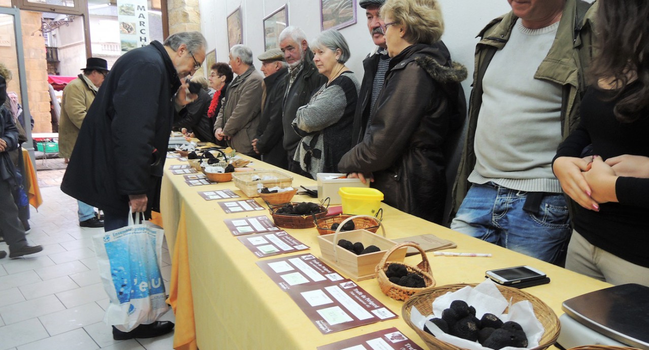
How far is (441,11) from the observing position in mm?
2064

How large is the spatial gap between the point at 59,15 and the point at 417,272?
16.1 m

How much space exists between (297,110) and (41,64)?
8.37m

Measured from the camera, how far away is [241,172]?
2.53 m

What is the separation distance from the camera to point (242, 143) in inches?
162

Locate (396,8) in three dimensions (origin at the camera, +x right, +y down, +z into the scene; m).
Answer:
(0.33, -0.77, 1.95)

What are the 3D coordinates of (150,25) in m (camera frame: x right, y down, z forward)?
(-3.91, -3.36, 9.41)

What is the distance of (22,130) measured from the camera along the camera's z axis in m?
4.05

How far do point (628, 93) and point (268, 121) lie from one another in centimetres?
311

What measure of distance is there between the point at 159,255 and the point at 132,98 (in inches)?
29.9

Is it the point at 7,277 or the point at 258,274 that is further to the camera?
the point at 7,277

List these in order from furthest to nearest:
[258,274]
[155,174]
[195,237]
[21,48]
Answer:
[21,48], [155,174], [195,237], [258,274]

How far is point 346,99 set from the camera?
2732mm

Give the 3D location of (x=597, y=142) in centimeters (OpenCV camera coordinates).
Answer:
(77, -9, 117)

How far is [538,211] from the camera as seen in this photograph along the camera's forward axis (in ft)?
4.76

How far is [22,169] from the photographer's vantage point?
4.03m

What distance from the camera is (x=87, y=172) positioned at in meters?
2.06

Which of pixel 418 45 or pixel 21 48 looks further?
pixel 21 48

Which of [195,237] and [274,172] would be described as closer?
[195,237]

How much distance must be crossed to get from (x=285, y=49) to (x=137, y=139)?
1887mm

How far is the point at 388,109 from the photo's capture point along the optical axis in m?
1.88

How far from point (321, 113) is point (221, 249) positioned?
1458 millimetres

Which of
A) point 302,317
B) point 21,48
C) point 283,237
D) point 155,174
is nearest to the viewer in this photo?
point 302,317
